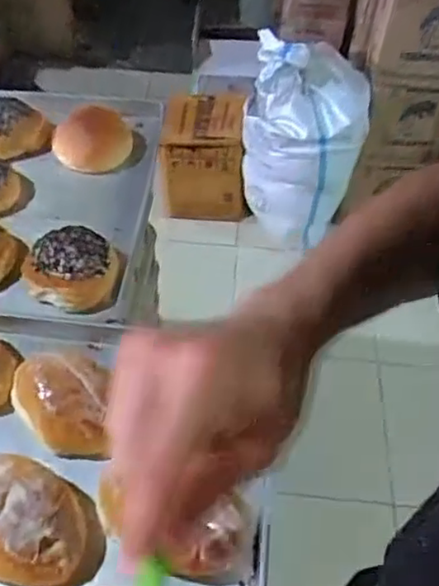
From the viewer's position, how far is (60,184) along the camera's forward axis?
36.80 inches

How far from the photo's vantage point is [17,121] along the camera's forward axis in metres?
0.944

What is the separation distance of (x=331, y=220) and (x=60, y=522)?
1499 millimetres

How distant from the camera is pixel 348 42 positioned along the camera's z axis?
2.105 metres

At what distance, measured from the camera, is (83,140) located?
3.062ft

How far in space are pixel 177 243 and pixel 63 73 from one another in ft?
3.504

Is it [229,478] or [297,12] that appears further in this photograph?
[297,12]

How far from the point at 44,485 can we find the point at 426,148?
1.619 meters

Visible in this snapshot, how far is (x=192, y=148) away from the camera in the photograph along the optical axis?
75.54 inches

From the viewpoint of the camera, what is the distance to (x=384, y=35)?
5.314 feet

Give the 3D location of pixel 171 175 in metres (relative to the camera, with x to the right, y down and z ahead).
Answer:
(-0.149, -0.360, 1.988)

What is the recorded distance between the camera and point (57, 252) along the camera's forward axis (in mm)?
757

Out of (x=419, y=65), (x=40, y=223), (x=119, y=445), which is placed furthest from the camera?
(x=419, y=65)

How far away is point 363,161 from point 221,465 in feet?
5.628

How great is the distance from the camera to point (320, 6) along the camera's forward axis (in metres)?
1.938

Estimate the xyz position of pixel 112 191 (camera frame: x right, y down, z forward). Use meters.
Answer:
(-0.159, -0.151, 0.959)

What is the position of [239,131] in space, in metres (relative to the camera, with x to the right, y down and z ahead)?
(0.056, -0.457, 1.851)

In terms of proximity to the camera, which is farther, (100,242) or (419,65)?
(419,65)

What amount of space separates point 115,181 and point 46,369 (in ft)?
1.316

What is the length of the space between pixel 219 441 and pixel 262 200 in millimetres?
1624

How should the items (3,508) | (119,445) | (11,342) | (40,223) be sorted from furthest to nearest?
(40,223), (11,342), (3,508), (119,445)

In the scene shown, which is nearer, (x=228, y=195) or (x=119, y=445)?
(x=119, y=445)

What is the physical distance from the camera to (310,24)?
1984mm
